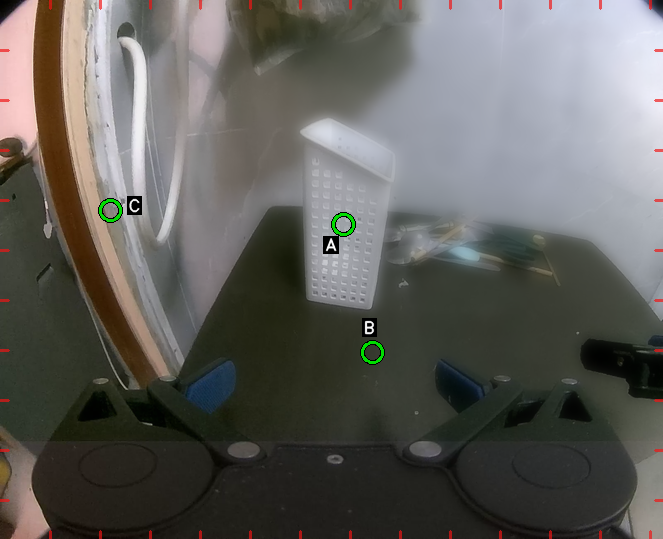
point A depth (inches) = 10
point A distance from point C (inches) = 16
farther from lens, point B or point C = point C
